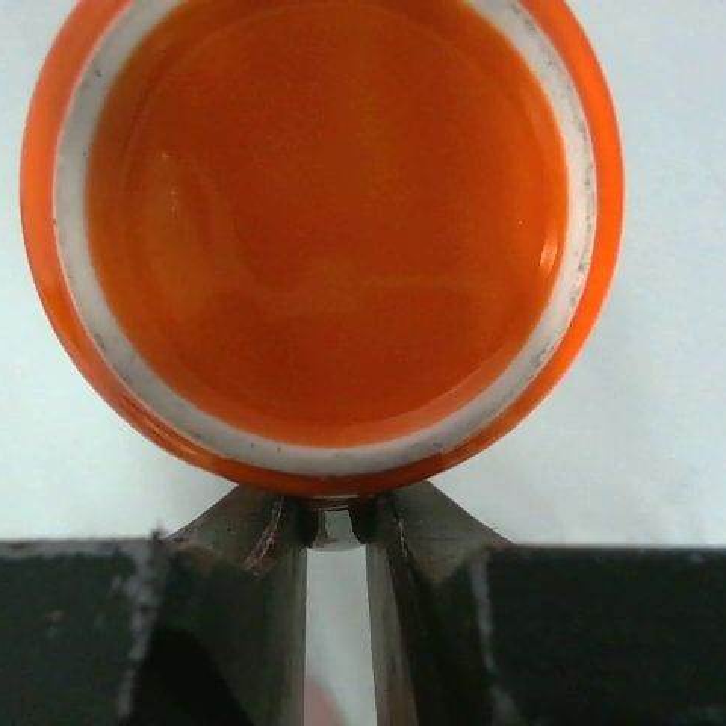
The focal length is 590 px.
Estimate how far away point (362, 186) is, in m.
0.086
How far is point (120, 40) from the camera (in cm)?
7.8
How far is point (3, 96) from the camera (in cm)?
24.2
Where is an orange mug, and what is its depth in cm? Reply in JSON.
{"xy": [324, 223], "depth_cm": 8.7}
